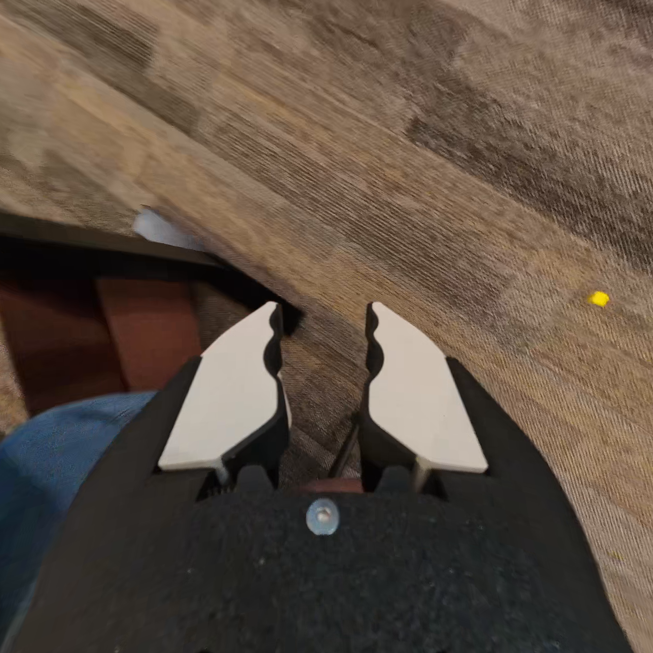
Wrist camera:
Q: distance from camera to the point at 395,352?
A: 9.5 cm, roughly.
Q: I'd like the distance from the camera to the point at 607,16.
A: Looks like 51.3 cm.
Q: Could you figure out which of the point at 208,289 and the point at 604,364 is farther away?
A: The point at 208,289.
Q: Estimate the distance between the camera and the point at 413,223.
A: It's roughly 63.9 cm from the lens.
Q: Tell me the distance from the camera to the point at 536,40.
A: Estimated at 54.3 cm.
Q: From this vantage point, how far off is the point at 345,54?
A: Maybe 62.7 cm.
